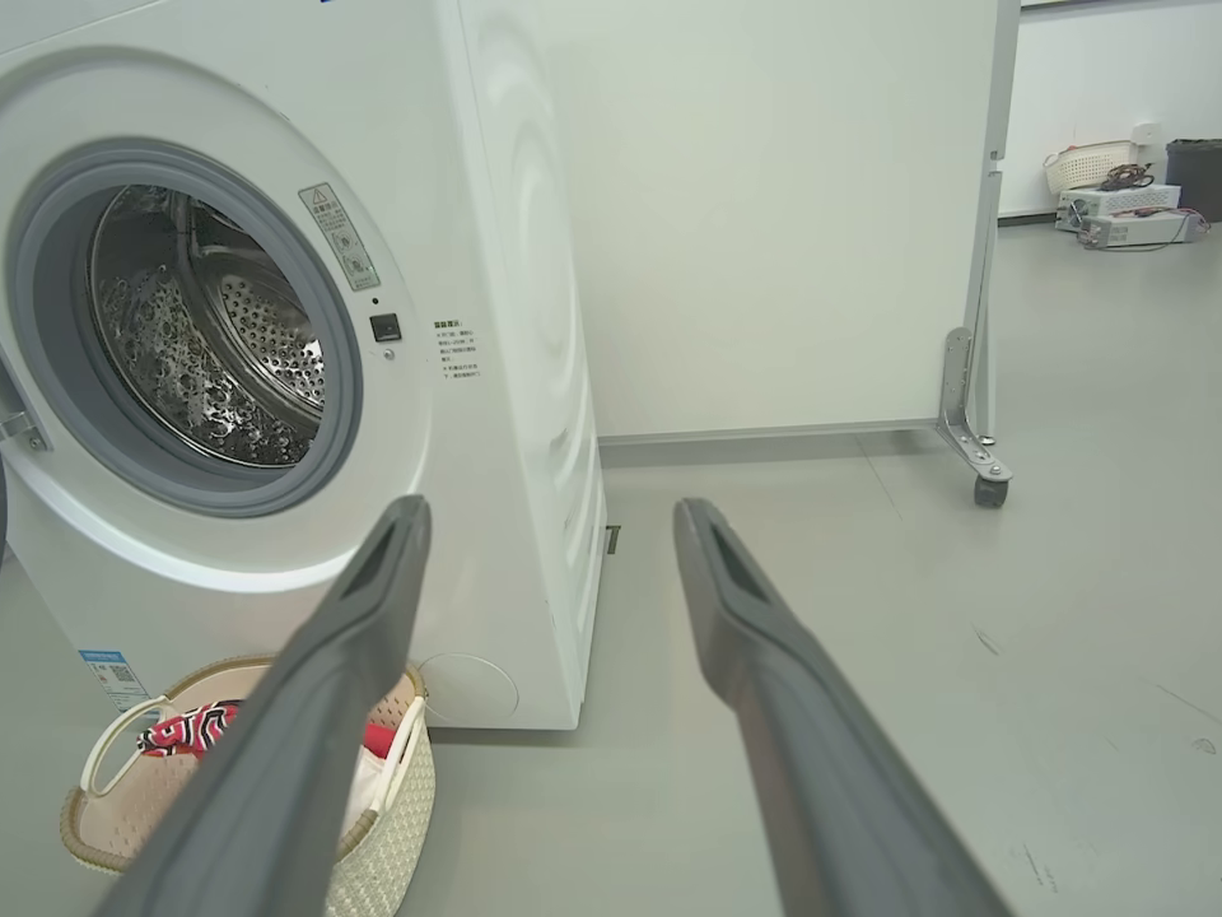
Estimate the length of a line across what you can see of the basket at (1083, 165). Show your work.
Physical size ≈ 32.0 cm
Endpoints: (1045, 175), (1137, 151)
Size in pixels = √((1137 − 1045)² + (175 − 151)²) = 95 px
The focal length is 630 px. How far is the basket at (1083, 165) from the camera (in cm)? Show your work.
Distance from the camera = focal length × physical size / size in pixels = 630 × 32.0 / 95 = 212.2 cm
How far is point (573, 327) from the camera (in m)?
0.733
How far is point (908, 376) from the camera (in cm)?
95.0
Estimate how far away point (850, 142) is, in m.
0.812
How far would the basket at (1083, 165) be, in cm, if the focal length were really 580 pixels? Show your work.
Distance from the camera = focal length × physical size / size in pixels = 580 × 32.0 / 95 = 195.4 cm
